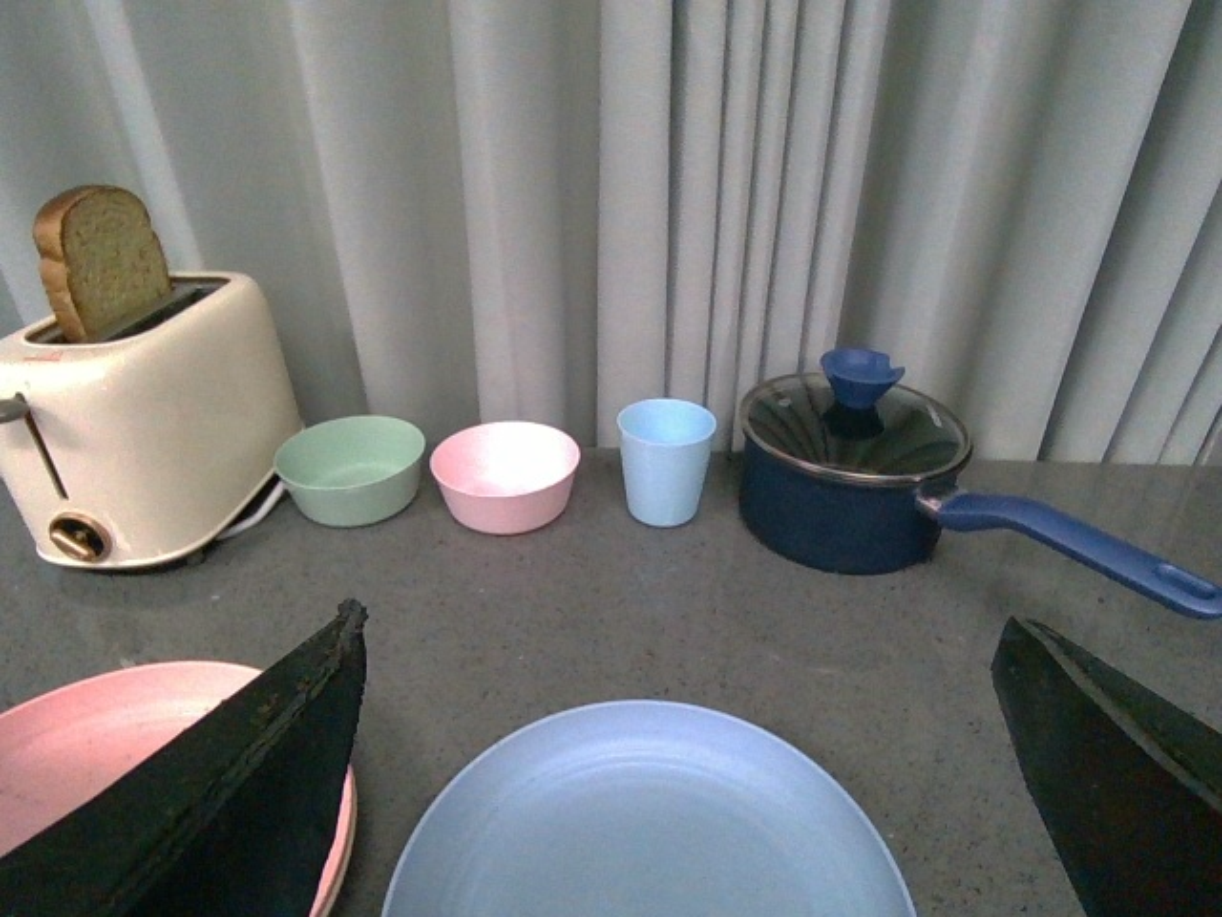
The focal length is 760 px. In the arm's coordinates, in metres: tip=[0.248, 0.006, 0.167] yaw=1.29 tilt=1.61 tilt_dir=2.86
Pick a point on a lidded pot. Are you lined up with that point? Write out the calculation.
Lidded pot: pixel (854, 480)
Spot straight below the gripper: below the picture
Offset right in the picture: about 0.146 m
Offset up in the picture: about 0.361 m
Picture right, in the arm's axes = (cos(yaw), sin(yaw)) = (cos(1.29), sin(1.29)) = (0.277, 0.961)
Picture up, in the arm's axes = (-sin(yaw), cos(yaw)) = (-0.961, 0.277)
Move = offset right * picture right + offset up * picture up = 0.146 * (0.277, 0.961) + 0.361 * (-0.961, 0.277) = (-0.306, 0.240) m
Target = tip + move = (0.248, 0.006) + (-0.306, 0.240) = (-0.058, 0.246) m
Distance to move = sqrt((-0.306)^2 + 0.240^2) = 0.389 m
Lined up (within 0.02 m)? 0.389 >= 0.02, so no
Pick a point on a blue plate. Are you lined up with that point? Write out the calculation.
Blue plate: pixel (650, 824)
Spot straight below the gripper: below the picture
Offset right in the picture: about 0.003 m
Offset up in the picture: about 0.170 m
Picture right, in the arm's axes = (cos(yaw), sin(yaw)) = (cos(1.29), sin(1.29)) = (0.277, 0.961)
Picture up, in the arm's axes = (-sin(yaw), cos(yaw)) = (-0.961, 0.277)
Move = offset right * picture right + offset up * picture up = 0.003 * (0.277, 0.961) + 0.170 * (-0.961, 0.277) = (-0.163, 0.050) m
Target = tip + move = (0.248, 0.006) + (-0.163, 0.050) = (0.085, 0.056) m
Distance to move = sqrt((-0.163)^2 + 0.050^2) = 0.170 m
Lined up (within 0.02 m)? 0.170 >= 0.02, so no
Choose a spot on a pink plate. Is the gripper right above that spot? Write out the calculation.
Pink plate: pixel (96, 747)
Spot straight below the gripper: below the picture
Offset right in the picture: about -0.286 m
Offset up in the picture: about 0.203 m
Picture right, in the arm's axes = (cos(yaw), sin(yaw)) = (cos(1.29), sin(1.29)) = (0.277, 0.961)
Picture up, in the arm's axes = (-sin(yaw), cos(yaw)) = (-0.961, 0.277)
Move = offset right * picture right + offset up * picture up = -0.286 * (0.277, 0.961) + 0.203 * (-0.961, 0.277) = (-0.274, -0.219) m
Target = tip + move = (0.248, 0.006) + (-0.274, -0.219) = (-0.026, -0.213) m
Distance to move = sqrt((-0.274)^2 + (-0.219)^2) = 0.351 m
Lined up (within 0.02 m)? 0.351 >= 0.02, so no
